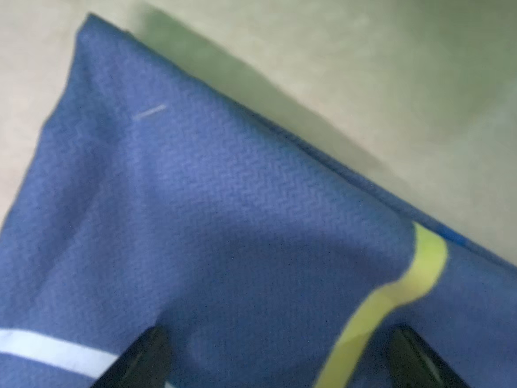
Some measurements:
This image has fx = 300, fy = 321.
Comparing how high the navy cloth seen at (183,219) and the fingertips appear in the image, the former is higher.
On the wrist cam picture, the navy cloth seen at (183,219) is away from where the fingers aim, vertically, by 4 centimetres up.
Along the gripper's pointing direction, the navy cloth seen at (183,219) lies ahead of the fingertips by 1 centimetre.
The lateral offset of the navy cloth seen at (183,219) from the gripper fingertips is 3 centimetres to the left.
